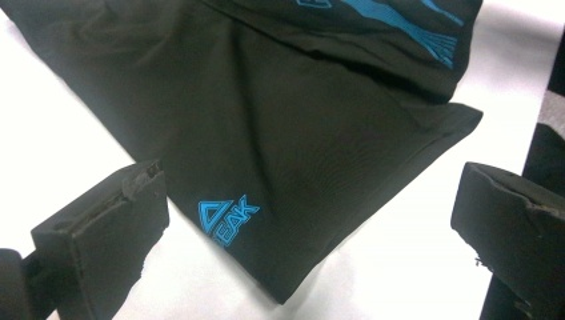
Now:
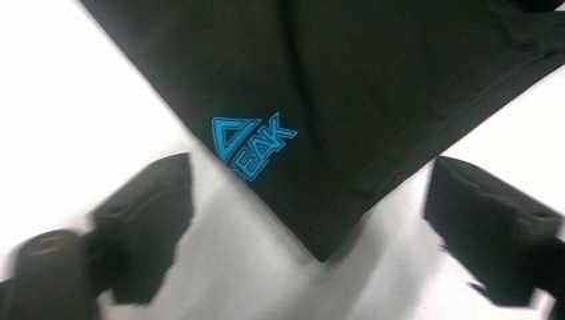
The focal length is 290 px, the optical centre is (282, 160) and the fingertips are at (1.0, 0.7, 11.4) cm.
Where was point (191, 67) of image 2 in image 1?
[182, 166]
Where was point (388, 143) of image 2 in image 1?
[330, 210]
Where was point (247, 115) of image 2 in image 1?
[223, 198]
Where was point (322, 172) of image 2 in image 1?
[279, 236]
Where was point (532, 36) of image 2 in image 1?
[434, 122]
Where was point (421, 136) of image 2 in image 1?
[355, 204]
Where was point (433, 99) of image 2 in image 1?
[362, 174]
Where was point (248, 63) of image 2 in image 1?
[224, 159]
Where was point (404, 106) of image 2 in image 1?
[340, 181]
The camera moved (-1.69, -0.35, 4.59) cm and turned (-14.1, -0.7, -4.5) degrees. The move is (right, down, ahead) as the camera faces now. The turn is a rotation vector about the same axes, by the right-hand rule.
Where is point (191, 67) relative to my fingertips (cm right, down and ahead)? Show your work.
Same point in image 1: (182, 166)
Lens distortion: small
Corrected for the turn = (182, 166) rotated by (14.1, 0.7, 4.5) degrees = (186, 86)
Shift in y = 86 - 67 = 19 px
Pixels from centre = 86 - 160 = -74 px
Depth = (focal length * move down - pixels from centre * move ahead) / shift = (290 * (-0.35) - (-74) * 4.59) / 19 = (-101.5 - (-339.66)) / 19 = 238.16 / 19 = 12.5 cm
Right of the camera = (x - centre x) * depth / focal length = (191 - 282) * 12.5 / 290 = -3.9 cm
Down from the camera = (y - centre y) * depth / focal length = (67 - 160) * 12.5 / 290 = -4.0 cm
Offset = (right, down, depth) - fingertips = (-3.9, -4.0, 12.5) - (1.0, 0.7, 11.4) = (-4.9, -4.7, 1.1) cm
Between the fingers? no
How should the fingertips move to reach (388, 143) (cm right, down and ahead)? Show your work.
Same point in image 1: (330, 210)
Lens distortion: small
Corrected for the turn = (330, 210) rotated by (14.1, 0.7, 4.5) degrees = (332, 142)
Shift in x = 332 - 388 = -56 px
Pixels from centre = 332 - 282 = 50 px
Depth = (focal length * move right - pixels from centre * move ahead) / shift = (290 * (-1.69) - 50 * 4.59) / (-56) = (-490.1 - 229.5) / (-56) = -719.6 / (-56) = 12.8 cm
Right of the camera = (x - centre x) * depth / focal length = (388 - 282) * 12.8 / 290 = 4.7 cm
Down from the camera = (y - centre y) * depth / focal length = (143 - 160) * 12.8 / 290 = -0.8 cm
Offset = (right, down, depth) - fingertips = (4.7, -0.8, 12.8) - (1.0, 0.7, 11.4) = (3.7, -1.5, 1.4) cm
Between the fingers? no
